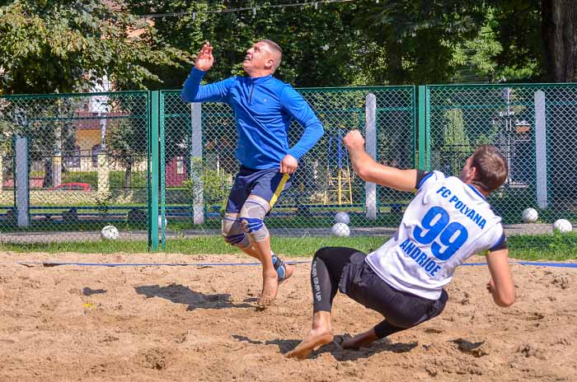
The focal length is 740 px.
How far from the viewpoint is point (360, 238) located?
11.6 meters

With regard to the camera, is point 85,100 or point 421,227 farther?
point 85,100

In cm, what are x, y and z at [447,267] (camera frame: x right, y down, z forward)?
(91, 44, 418)

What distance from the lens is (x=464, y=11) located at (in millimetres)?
18516

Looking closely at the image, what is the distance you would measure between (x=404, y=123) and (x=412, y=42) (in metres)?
7.44

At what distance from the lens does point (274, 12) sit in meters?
25.6

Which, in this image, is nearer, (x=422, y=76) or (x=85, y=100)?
(x=85, y=100)

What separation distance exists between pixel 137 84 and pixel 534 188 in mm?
7673

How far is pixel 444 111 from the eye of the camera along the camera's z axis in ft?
45.8

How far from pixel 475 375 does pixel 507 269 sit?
2.28 ft

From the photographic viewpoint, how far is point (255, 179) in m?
6.43

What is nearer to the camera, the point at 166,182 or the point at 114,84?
the point at 166,182

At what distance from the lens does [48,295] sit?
7.05m

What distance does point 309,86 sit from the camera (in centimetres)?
2619

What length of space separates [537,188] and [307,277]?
280 inches

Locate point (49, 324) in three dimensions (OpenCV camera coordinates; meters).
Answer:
(-1.95, 1.09, 5.98)

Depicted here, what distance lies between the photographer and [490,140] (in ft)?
48.0

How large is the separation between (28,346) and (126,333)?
722 mm

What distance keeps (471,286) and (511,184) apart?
23.6 feet

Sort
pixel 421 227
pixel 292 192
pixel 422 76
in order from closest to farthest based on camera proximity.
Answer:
1. pixel 421 227
2. pixel 292 192
3. pixel 422 76

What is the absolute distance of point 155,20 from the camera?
84.4 ft

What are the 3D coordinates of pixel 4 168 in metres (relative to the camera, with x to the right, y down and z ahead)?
(-4.87, -0.39, 12.61)

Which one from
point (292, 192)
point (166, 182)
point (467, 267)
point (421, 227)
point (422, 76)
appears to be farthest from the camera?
point (422, 76)
